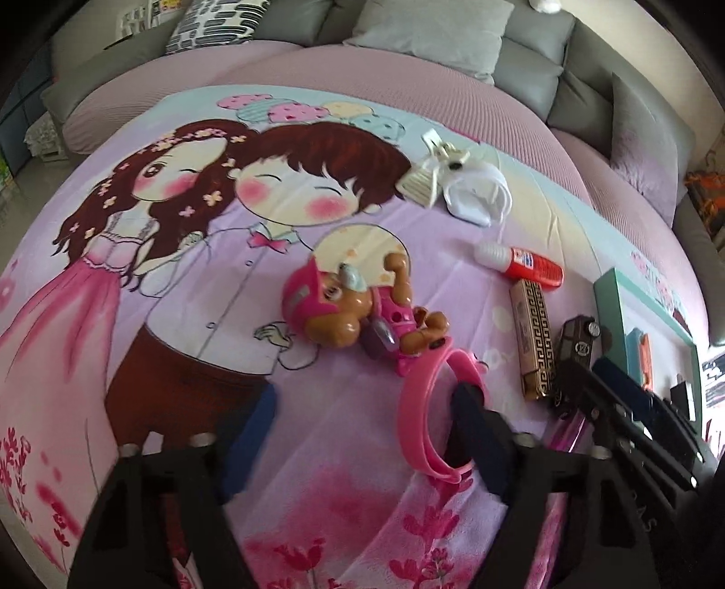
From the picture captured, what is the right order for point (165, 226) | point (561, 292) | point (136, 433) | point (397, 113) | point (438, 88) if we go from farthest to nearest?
point (438, 88), point (397, 113), point (561, 292), point (165, 226), point (136, 433)

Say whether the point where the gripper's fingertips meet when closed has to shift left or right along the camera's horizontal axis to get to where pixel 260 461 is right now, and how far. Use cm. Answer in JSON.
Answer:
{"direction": "left", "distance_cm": 4.6}

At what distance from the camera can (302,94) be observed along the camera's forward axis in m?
0.266

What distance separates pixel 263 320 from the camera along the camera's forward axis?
0.139 m

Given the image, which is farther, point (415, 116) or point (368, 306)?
point (415, 116)

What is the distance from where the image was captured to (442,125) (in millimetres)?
283

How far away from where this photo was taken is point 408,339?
0.415 feet

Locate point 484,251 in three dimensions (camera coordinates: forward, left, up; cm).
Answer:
(17.4, -8.4, 4.1)

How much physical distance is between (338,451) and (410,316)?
7.2 centimetres

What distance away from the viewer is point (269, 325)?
0.138 meters

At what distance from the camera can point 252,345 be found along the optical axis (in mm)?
132

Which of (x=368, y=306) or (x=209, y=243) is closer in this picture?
(x=368, y=306)

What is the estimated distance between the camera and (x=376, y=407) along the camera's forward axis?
0.129m

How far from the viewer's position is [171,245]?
147mm

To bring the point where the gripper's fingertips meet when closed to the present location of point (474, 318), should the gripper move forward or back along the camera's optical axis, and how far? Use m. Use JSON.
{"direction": "forward", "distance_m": 0.031}

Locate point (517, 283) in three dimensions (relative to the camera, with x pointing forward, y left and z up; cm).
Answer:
(17.1, -10.8, 2.0)

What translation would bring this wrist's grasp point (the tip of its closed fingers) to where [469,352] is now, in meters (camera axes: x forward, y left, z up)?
(0.021, -0.063, 0.012)

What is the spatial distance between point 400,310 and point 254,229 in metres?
0.105

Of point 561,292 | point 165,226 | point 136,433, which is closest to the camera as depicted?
point 136,433

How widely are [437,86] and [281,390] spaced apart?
0.541 m

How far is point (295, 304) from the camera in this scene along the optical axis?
0.116 m

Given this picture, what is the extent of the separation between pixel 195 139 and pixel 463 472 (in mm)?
320

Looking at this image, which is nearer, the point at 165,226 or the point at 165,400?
the point at 165,400

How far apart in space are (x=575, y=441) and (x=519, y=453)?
4.77 inches

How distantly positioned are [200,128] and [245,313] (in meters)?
0.217

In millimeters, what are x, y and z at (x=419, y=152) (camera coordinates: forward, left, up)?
(228, -55, 150)

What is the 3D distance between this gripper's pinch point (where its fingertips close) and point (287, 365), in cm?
3.6
